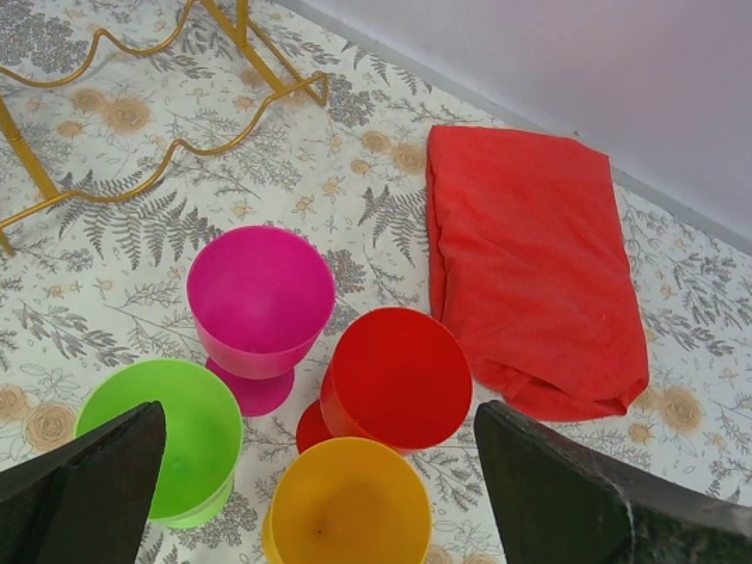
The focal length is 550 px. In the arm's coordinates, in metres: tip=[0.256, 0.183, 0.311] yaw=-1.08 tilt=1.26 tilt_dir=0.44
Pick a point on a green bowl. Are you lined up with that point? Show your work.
Green bowl: at (204, 421)
Spot straight below the gripper: (281, 484)
Offset right in the image ≈ -0.045 m
Offset up in the image ≈ 0.041 m
Image right, in the arm's axes = (cos(yaw), sin(yaw)) = (cos(-1.08), sin(-1.08)) = (0.471, -0.882)
Image up, in the arm's axes = (-sin(yaw), cos(yaw)) = (0.882, 0.471)
Move = offset right × image right + offset up × image up = -0.045 × (0.471, -0.882) + 0.041 × (0.882, 0.471) = (0.015, 0.059) m
Goal = tip + move = (0.256, 0.183) + (0.015, 0.059) = (0.271, 0.242) m
Length of the move = √(0.015² + 0.059²) = 0.061 m
Lined up (within 0.02 m)? 0.061 ≥ 0.02, so no
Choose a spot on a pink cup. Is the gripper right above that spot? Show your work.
Pink cup: at (260, 286)
Spot straight below the gripper: (281, 484)
Offset right in the image ≈ -0.016 m
Offset up in the image ≈ 0.136 m
Image right, in the arm's axes = (cos(yaw), sin(yaw)) = (cos(-1.08), sin(-1.08)) = (0.471, -0.882)
Image up, in the arm's axes = (-sin(yaw), cos(yaw)) = (0.882, 0.471)
Move = offset right × image right + offset up × image up = -0.016 × (0.471, -0.882) + 0.136 × (0.882, 0.471) = (0.112, 0.078) m
Goal = tip + move = (0.256, 0.183) + (0.112, 0.078) = (0.368, 0.261) m
Length of the move = √(0.112² + 0.078²) = 0.136 m
Lined up (within 0.02 m)? 0.136 ≥ 0.02, so no
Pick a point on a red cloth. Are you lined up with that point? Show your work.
Red cloth: at (532, 288)
Spot straight below the gripper: (281, 484)
Offset right in the image ≈ 0.230 m
Offset up in the image ≈ 0.196 m
Image right, in the arm's axes = (cos(yaw), sin(yaw)) = (cos(-1.08), sin(-1.08)) = (0.471, -0.882)
Image up, in the arm's axes = (-sin(yaw), cos(yaw)) = (0.882, 0.471)
Move = offset right × image right + offset up × image up = 0.230 × (0.471, -0.882) + 0.196 × (0.882, 0.471) = (0.281, -0.111) m
Goal = tip + move = (0.256, 0.183) + (0.281, -0.111) = (0.537, 0.072) m
Length of the move = √(0.281² + (-0.111)²) = 0.302 m
Lined up (within 0.02 m)? 0.302 ≥ 0.02, so no
